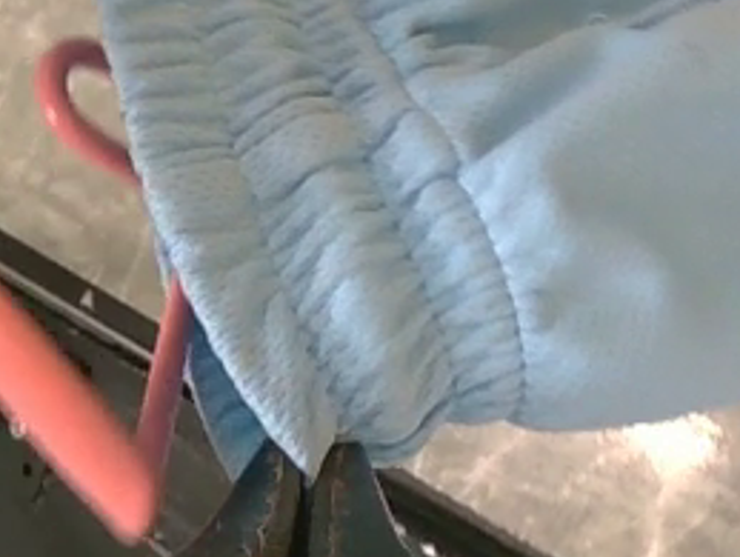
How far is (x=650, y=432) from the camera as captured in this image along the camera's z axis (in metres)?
0.37

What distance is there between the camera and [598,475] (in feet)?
1.24

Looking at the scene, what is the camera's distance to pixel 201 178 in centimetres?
14.7

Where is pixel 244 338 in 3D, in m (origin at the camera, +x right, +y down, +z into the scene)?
(-0.016, 0.007, 0.138)

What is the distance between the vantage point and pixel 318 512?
0.366 feet

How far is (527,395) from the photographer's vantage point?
16.2cm

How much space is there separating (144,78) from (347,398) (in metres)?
0.05

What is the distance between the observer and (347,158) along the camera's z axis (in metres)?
0.16

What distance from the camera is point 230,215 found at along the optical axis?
146 mm

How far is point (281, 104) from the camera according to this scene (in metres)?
0.16

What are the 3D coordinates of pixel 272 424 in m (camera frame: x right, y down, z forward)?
(-0.012, 0.018, 0.135)

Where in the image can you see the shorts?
(647, 75)

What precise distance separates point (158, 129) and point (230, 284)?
0.078ft
